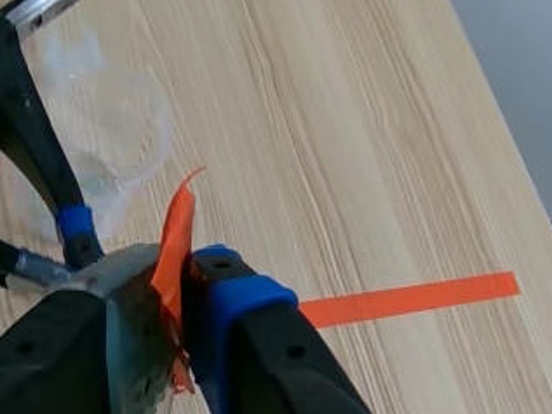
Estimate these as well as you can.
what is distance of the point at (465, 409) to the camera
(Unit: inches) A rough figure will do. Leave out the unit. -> 19
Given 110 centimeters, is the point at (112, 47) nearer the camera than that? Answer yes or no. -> Yes.
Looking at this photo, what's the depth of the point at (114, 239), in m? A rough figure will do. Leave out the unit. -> 0.44
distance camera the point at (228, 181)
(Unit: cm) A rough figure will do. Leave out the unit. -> 49
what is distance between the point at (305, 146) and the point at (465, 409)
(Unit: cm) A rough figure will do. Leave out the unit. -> 23
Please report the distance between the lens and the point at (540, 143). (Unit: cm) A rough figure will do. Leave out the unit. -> 113
